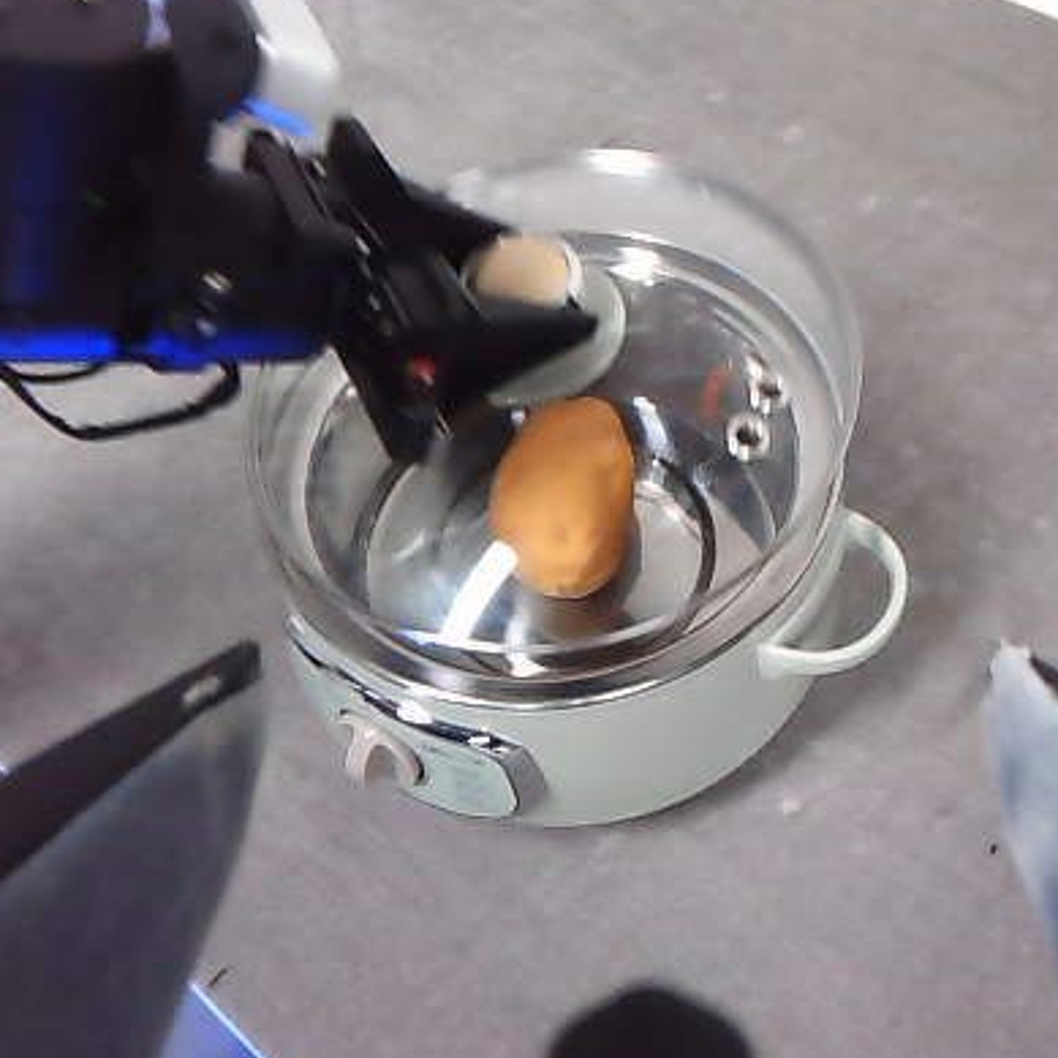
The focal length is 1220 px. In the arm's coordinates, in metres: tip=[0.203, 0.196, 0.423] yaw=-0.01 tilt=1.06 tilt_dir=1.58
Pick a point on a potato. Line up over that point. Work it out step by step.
Potato: pixel (561, 493)
Spot straight below the gripper: below the image
Error right in the image ≈ -0.034 m
Error up in the image ≈ 0.247 m
Image right, in the arm's axes = (cos(yaw), sin(yaw)) = (cos(-0.01), sin(-0.01)) = (1.000, -0.010)
Image up, in the arm's axes = (-sin(yaw), cos(yaw)) = (0.010, 1.000)
Move = error right × image right + error up × image up = -0.034 × (1.000, -0.010) + 0.247 × (0.010, 1.000) = (-0.032, 0.247) m
Target = tip + move = (0.203, 0.196) + (-0.032, 0.247) = (0.171, 0.443) m
Distance to move = √((-0.032)² + 0.247²) = 0.249 m
Lined up already (within 0.02 m)? 0.249 ≥ 0.02, so no
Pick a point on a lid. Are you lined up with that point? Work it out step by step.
Lid: pixel (705, 292)
Spot straight below the gripper: below the image
Error right in the image ≈ 0.027 m
Error up in the image ≈ 0.319 m
Image right, in the arm's axes = (cos(yaw), sin(yaw)) = (cos(-0.01), sin(-0.01)) = (1.000, -0.010)
Image up, in the arm's axes = (-sin(yaw), cos(yaw)) = (0.010, 1.000)
Move = error right × image right + error up × image up = 0.027 × (1.000, -0.010) + 0.319 × (0.010, 1.000) = (0.030, 0.319) m
Target = tip + move = (0.203, 0.196) + (0.030, 0.319) = (0.233, 0.515) m
Distance to move = √(0.030² + 0.319²) = 0.320 m
Lined up (within 0.02 m)? 0.320 ≥ 0.02, so no
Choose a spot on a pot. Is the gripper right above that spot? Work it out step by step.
Pot: pixel (640, 727)
Spot straight below the gripper: below the image
Error right in the image ≈ 0.000 m
Error up in the image ≈ 0.140 m
Image right, in the arm's axes = (cos(yaw), sin(yaw)) = (cos(-0.01), sin(-0.01)) = (1.000, -0.010)
Image up, in the arm's axes = (-sin(yaw), cos(yaw)) = (0.010, 1.000)
Move = error right × image right + error up × image up = 0.000 × (1.000, -0.010) + 0.140 × (0.010, 1.000) = (0.001, 0.140) m
Target = tip + move = (0.203, 0.196) + (0.001, 0.140) = (0.204, 0.336) m
Distance to move = √(0.001² + 0.140²) = 0.140 m
Lined up (within 0.02 m)? 0.140 ≥ 0.02, so no
